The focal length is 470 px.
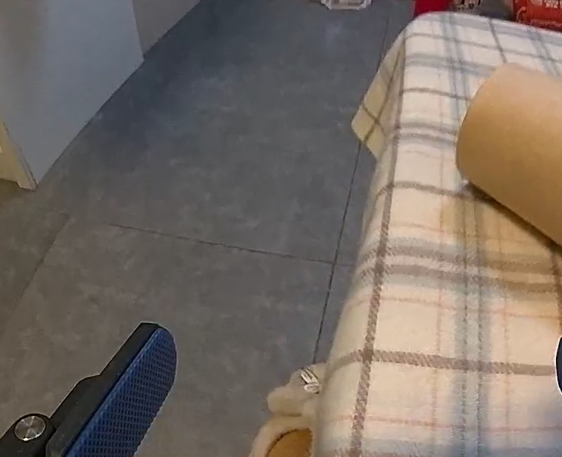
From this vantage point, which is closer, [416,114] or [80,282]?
[416,114]

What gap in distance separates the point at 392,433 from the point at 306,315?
63.6 centimetres

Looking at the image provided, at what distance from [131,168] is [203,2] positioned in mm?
1031

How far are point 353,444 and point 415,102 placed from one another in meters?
0.235

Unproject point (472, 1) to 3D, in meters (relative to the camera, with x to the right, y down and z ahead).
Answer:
(0.653, -0.805, 1.404)

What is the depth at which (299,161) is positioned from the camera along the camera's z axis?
41.88 inches

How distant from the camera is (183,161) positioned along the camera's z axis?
3.562 feet

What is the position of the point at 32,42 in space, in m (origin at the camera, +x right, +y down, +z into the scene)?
(-0.600, -0.412, 0.919)

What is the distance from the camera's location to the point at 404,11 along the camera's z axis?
160.9 centimetres

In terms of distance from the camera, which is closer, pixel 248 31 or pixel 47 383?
pixel 47 383

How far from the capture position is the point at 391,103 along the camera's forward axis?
34.5cm

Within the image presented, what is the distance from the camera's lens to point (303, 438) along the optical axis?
0.538 meters

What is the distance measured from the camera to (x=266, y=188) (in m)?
1.014

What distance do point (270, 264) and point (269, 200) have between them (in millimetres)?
168

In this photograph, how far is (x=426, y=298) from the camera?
20.8 centimetres

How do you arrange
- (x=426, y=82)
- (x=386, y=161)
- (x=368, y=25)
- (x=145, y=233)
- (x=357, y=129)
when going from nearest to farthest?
1. (x=386, y=161)
2. (x=426, y=82)
3. (x=357, y=129)
4. (x=145, y=233)
5. (x=368, y=25)

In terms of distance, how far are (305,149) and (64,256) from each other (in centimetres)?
60.2

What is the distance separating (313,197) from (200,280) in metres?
0.301

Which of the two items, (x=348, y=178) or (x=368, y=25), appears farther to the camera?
(x=368, y=25)

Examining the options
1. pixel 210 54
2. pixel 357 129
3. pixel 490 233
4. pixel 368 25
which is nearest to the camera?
pixel 490 233

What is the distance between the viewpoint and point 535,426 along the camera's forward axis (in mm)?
161

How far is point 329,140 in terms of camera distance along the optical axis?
111.1 centimetres

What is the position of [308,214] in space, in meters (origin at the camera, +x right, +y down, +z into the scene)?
(0.056, -0.029, 0.958)
